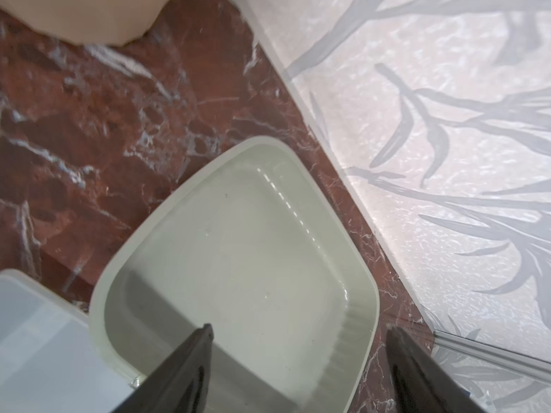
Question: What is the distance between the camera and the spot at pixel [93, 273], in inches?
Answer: ~9.2 in

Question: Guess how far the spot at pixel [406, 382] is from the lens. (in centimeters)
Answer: ~7.5 cm

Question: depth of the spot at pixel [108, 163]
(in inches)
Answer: ~9.7 in

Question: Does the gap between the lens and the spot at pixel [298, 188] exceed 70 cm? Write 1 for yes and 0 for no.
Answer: 0

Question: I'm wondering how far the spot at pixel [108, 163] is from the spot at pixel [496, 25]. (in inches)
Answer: ~16.4 in

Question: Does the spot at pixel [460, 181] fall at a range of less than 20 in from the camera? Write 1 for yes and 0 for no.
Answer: 1

